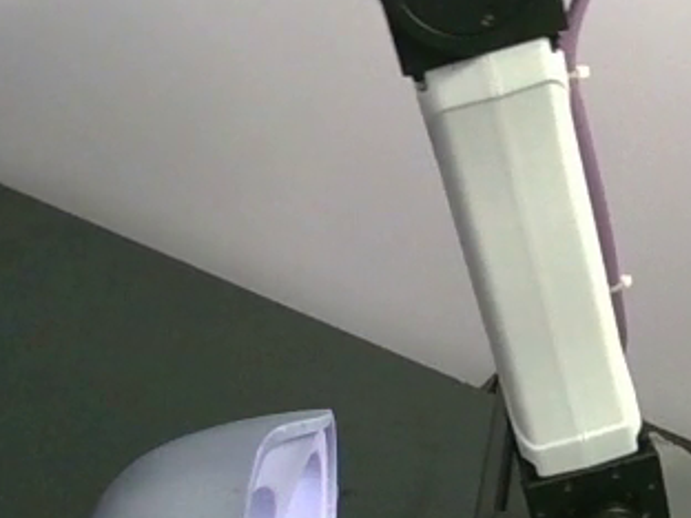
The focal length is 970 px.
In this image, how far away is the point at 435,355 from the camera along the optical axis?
78.0 centimetres

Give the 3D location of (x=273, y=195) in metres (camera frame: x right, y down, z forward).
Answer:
(-0.054, -0.049, 0.759)

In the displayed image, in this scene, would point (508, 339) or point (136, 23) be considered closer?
point (508, 339)

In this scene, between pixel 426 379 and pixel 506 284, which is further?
pixel 426 379

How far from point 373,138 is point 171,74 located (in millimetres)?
159

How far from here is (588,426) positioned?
40.2cm

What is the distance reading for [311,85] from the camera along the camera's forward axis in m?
0.72

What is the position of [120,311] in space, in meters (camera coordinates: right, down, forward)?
(-0.151, 0.036, 0.674)

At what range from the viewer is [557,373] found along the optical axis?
1.286 feet

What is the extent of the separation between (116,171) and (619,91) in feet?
1.28

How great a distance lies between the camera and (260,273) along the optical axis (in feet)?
2.58

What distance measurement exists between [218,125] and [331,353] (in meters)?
0.19

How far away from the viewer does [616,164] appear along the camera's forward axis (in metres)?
0.70

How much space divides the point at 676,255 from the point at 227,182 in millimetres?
350

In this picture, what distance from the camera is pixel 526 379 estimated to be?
1.292 feet

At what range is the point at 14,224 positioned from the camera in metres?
0.73

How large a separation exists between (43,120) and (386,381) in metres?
0.34

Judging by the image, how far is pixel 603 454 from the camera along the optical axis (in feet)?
1.34

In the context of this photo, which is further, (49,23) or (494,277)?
(49,23)

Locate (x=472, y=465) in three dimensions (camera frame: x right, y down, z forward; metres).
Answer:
(0.088, 0.141, 0.649)

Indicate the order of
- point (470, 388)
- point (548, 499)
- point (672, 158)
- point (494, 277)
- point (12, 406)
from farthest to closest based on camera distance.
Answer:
point (470, 388) → point (672, 158) → point (12, 406) → point (548, 499) → point (494, 277)

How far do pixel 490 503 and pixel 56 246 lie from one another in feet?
1.19

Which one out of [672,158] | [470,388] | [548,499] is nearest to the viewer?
[548,499]
